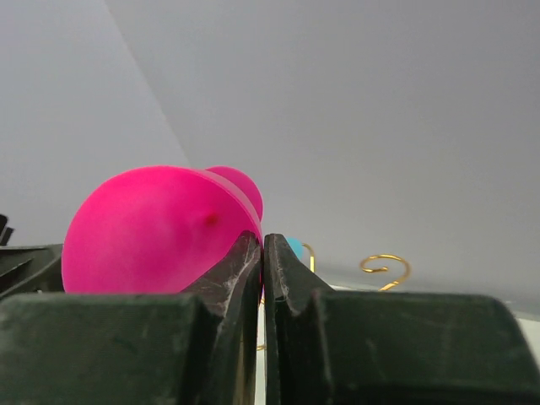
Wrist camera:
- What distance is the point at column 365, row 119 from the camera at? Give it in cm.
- It's 57.4 cm away.
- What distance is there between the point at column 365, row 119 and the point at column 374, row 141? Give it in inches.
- 1.7 in or so.
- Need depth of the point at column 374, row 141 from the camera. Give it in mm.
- Roughly 590 mm from the viewpoint.
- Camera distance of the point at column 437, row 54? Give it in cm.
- Approximately 46.0 cm.
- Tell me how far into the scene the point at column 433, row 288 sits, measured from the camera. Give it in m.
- That's 0.717 m.
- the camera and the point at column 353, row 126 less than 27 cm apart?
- No
